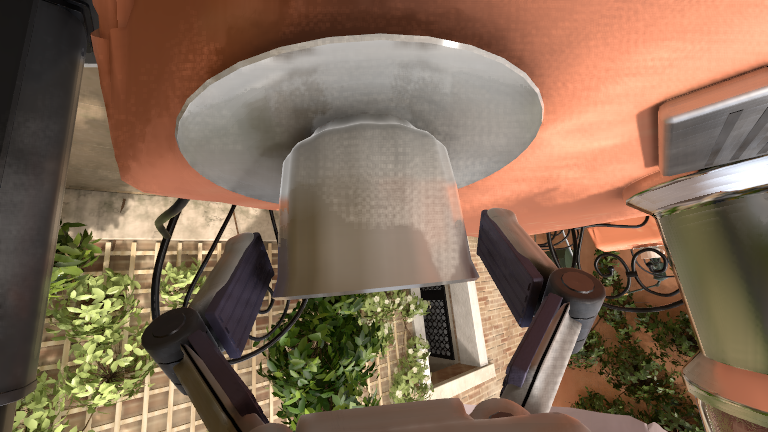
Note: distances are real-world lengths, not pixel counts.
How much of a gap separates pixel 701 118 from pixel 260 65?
0.184 m

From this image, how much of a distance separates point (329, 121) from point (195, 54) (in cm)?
4.9

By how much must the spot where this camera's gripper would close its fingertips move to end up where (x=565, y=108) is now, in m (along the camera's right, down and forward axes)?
(0.089, -0.062, 0.001)

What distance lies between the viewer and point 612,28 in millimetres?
93

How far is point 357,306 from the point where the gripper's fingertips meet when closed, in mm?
1810

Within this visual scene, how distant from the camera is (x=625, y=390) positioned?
4.049 m

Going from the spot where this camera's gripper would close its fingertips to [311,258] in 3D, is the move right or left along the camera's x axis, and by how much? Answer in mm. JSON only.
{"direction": "left", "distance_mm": 19}

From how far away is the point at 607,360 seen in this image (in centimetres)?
422.0

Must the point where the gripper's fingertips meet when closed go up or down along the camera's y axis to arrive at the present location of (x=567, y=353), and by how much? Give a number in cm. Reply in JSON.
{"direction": "down", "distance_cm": 2.5}

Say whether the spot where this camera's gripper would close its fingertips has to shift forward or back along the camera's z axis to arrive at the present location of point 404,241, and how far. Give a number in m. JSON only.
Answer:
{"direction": "back", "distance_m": 0.043}

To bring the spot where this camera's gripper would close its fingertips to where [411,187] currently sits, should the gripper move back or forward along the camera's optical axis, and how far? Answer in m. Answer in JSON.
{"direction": "back", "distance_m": 0.037}

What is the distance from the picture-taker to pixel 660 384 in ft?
12.462

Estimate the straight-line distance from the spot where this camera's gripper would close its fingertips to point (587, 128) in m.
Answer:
0.131

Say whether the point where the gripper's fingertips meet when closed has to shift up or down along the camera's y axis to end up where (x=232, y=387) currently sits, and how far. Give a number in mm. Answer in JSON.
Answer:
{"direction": "down", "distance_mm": 29}

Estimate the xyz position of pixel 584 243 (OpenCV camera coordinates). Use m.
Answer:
(3.127, 0.429, 4.613)

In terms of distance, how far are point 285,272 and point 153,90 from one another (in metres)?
0.108

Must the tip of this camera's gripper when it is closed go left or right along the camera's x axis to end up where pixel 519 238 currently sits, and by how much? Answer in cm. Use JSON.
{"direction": "right", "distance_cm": 5.5}

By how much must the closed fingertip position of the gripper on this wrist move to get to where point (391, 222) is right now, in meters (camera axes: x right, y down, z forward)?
(0.007, -0.010, -0.042)

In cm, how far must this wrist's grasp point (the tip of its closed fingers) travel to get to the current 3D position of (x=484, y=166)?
7.5

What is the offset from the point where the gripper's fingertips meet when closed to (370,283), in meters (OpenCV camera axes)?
(0.001, 0.008, -0.049)
